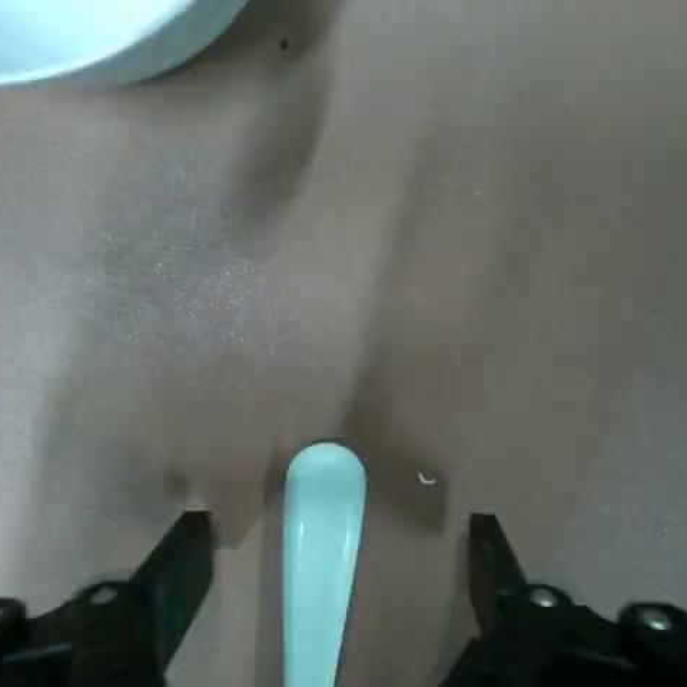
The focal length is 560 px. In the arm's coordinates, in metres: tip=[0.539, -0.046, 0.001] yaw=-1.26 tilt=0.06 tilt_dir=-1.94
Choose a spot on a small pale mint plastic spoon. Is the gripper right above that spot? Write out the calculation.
Small pale mint plastic spoon: at (324, 551)
Going straight down, the gripper lands at: (342, 531)
Offset right in the image: about -0.005 m
Offset up in the image: about -0.003 m
Image right, in the arm's axes = (cos(yaw), sin(yaw)) = (cos(-1.26), sin(-1.26)) = (0.306, -0.952)
Image up, in the arm's axes = (-sin(yaw), cos(yaw)) = (0.952, 0.306)
Move = offset right * image right + offset up * image up = -0.005 * (0.306, -0.952) + (-0.003) * (0.952, 0.306) = (-0.004, 0.004) m
New position = tip + move = (0.539, -0.046) + (-0.004, 0.004) = (0.535, -0.042) m
Length of the move = sqrt((-0.004)^2 + 0.004^2) = 0.006 m
Lined up (within 0.02 m)? 0.006 < 0.02, so yes
